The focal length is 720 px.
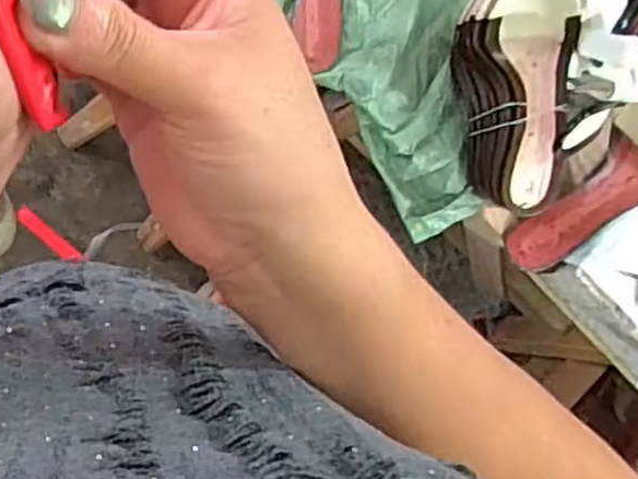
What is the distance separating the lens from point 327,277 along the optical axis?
238mm

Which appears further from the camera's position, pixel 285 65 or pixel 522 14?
pixel 522 14

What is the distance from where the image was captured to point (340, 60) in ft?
2.429

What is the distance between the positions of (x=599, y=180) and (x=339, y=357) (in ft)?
1.972

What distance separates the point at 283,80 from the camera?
21.6 cm

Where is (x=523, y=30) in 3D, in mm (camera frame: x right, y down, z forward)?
(168, -182, 697)

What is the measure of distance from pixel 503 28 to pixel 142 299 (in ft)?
1.548

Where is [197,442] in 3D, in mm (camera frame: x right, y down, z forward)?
(-37, 61, 215)

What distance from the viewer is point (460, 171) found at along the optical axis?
773 millimetres

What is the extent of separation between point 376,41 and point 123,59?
583mm

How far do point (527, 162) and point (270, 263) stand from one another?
20.56 inches

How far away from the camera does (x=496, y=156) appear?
0.729 metres

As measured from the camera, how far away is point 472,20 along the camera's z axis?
0.692 meters

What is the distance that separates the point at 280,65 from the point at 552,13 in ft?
1.761

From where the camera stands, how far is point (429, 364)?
0.888 ft

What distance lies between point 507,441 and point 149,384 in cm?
13.8

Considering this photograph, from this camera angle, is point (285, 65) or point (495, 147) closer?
point (285, 65)

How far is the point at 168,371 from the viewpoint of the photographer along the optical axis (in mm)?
265

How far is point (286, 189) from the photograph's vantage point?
0.709 feet

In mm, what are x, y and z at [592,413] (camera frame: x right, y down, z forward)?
(457, 308, 1416)
